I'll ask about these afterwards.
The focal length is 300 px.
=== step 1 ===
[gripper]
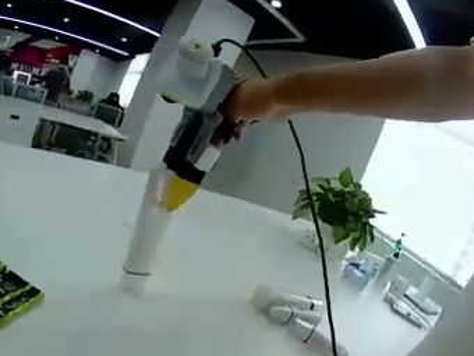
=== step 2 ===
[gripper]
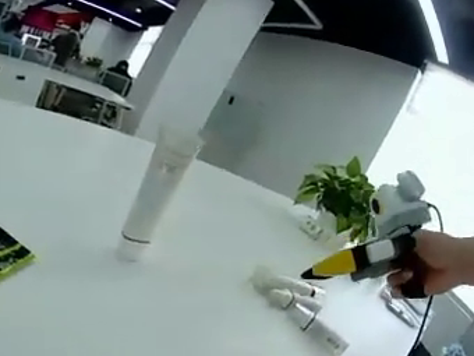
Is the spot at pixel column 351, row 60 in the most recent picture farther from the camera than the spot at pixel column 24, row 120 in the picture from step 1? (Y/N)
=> Y
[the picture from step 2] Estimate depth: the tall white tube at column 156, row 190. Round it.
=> approximately 0.4 meters
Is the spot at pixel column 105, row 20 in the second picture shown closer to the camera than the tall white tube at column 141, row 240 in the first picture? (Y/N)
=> N
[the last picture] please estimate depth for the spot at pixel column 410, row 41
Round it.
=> approximately 2.4 meters
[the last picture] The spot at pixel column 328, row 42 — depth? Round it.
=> approximately 3.2 meters
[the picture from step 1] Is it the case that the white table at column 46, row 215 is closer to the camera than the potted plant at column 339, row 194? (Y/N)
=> Y
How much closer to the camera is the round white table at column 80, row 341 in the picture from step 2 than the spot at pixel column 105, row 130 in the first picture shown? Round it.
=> 2.3 meters
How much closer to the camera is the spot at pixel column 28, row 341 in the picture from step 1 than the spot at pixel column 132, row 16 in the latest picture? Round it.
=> 5.1 meters
